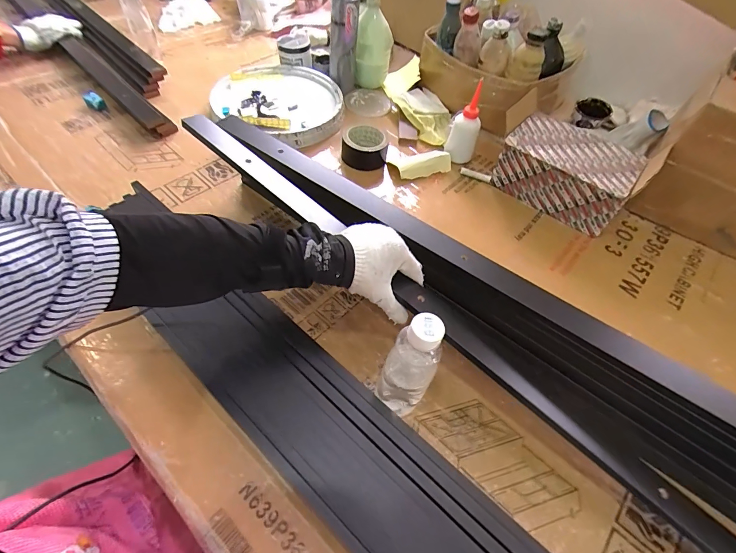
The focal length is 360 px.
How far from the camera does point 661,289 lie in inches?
24.62

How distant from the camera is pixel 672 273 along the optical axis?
0.645m

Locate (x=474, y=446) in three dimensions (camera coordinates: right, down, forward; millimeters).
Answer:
(135, 215, 462)

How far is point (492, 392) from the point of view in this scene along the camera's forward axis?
504 mm

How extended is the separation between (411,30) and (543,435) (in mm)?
1066

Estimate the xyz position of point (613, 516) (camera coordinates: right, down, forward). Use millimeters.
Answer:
(285, 278, 422)

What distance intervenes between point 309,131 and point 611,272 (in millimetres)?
639

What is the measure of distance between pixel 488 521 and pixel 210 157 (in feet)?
2.396

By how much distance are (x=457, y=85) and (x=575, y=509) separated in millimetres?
816

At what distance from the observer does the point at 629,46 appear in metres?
0.857

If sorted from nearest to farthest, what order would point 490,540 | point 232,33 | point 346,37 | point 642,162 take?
point 490,540
point 642,162
point 346,37
point 232,33

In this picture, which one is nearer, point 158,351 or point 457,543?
point 457,543

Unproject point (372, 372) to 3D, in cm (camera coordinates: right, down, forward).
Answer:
(0.6, 13.5, 51.0)

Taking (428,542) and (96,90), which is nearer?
(428,542)

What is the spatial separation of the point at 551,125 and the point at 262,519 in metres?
0.776

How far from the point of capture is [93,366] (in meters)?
0.465

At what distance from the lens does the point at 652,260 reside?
2.169 feet

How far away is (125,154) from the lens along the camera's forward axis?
696 millimetres

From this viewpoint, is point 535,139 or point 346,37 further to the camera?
point 346,37

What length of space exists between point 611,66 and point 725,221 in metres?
0.493

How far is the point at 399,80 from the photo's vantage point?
35.76 inches

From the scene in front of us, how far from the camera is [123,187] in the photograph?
2.196 ft

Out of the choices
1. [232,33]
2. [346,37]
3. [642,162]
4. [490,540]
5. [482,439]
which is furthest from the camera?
[232,33]
